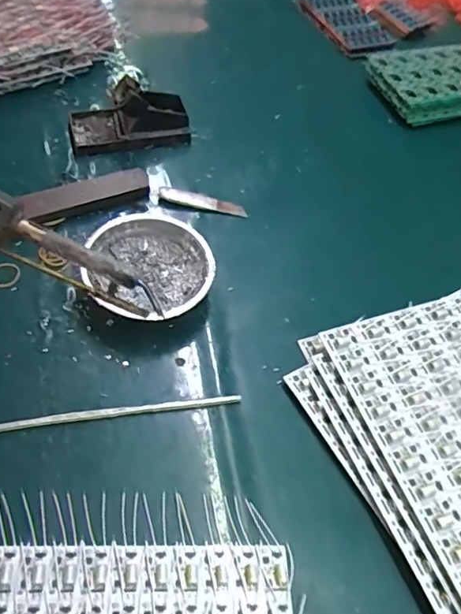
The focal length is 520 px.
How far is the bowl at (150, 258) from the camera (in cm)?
53.1
